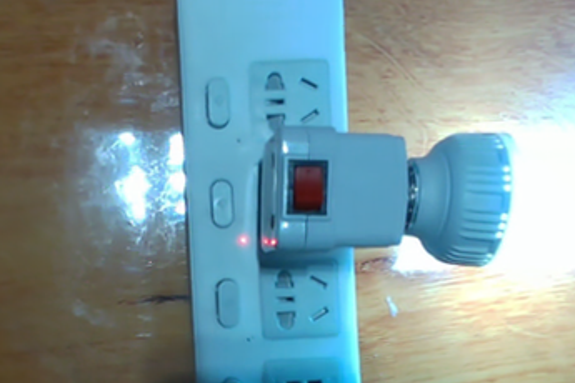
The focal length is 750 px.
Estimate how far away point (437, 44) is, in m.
0.350
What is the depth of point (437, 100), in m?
0.350
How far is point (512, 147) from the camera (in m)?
0.264
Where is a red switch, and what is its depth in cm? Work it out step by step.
Pixel: (309, 174)
Opposite edges: (309, 165), (309, 212)
Size in the image = 212 - 165 = 47 px
True size ≈ 1.6 cm
Depth = focal length × true size / size in the image = 750 × 1.6 / 47 = 25.5 cm
